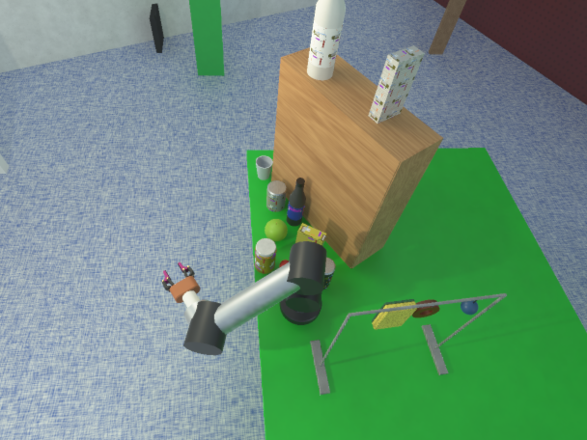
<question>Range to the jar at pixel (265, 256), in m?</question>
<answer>about 1.25m</answer>
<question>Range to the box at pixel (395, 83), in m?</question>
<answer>about 0.93m</answer>
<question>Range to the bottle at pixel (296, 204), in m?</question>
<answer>about 1.37m</answer>
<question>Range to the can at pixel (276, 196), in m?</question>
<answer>about 1.43m</answer>
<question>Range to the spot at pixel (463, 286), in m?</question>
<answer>about 1.40m</answer>
